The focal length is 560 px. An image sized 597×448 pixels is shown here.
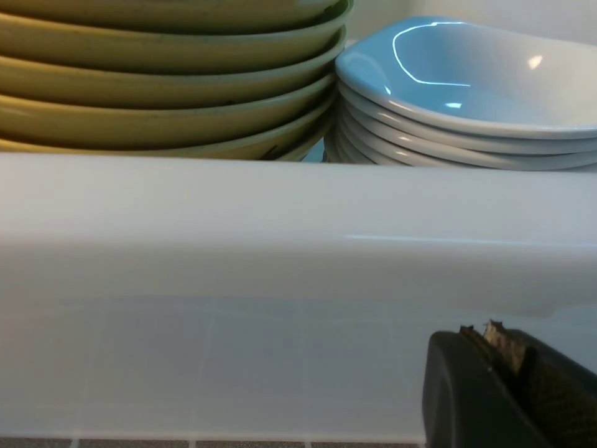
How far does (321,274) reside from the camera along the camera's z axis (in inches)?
5.12

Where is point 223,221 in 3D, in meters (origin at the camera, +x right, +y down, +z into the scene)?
(-0.017, 0.000, 0.126)

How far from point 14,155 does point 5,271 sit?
30 mm

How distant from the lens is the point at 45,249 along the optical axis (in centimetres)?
12.3

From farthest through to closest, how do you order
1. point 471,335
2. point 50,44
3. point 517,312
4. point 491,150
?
point 491,150 → point 50,44 → point 517,312 → point 471,335

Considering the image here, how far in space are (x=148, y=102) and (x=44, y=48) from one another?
40mm

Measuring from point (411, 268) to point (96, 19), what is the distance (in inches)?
5.46

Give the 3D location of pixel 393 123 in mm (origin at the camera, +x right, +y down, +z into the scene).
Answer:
(41, -43, 245)

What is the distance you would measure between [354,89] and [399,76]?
6.5cm

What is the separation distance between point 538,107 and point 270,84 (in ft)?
0.50

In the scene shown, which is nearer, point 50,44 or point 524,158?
point 50,44

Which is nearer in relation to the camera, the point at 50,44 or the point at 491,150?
the point at 50,44

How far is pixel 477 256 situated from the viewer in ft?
0.42

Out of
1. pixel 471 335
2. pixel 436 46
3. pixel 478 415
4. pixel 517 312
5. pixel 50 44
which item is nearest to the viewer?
pixel 478 415

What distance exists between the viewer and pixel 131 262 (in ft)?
0.41

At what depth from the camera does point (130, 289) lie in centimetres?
13.3

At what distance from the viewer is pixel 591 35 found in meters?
0.32

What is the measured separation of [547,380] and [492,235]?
0.131 feet

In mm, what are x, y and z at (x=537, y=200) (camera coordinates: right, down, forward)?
(58, -6, 141)

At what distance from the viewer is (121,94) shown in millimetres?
207

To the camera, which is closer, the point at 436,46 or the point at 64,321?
the point at 64,321

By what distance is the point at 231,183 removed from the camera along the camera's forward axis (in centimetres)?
13.5

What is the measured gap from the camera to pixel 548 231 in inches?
5.24
